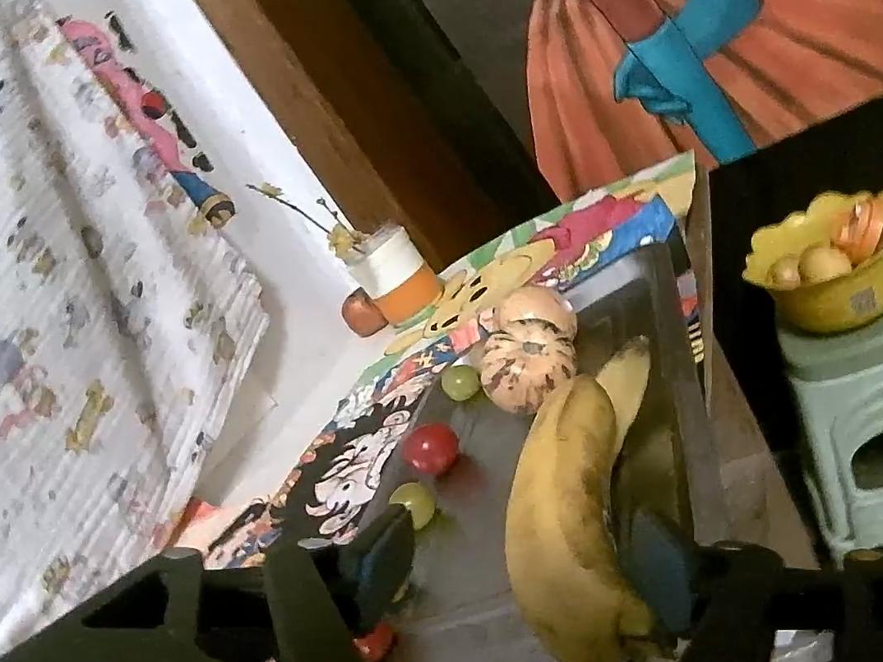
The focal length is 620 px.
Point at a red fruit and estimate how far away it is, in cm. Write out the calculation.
Pixel: (430, 451)
Endpoints: (413, 466), (450, 429)
Span in the image = sqrt((450 - 413)^2 + (466 - 429)^2) = 52 px
Physical span: about 3.1 cm
Distance from the camera = focal length * physical span / span in the image = 620 * 3.1 / 52 = 37.0 cm
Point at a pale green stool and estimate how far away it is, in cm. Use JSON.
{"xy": [882, 377], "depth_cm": 61.7}
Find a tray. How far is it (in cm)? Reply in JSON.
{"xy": [462, 629], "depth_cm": 23.2}
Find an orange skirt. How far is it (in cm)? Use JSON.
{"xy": [827, 43], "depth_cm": 67.5}
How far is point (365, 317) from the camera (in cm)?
75.5
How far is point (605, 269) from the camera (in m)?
0.416
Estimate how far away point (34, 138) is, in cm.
44.8
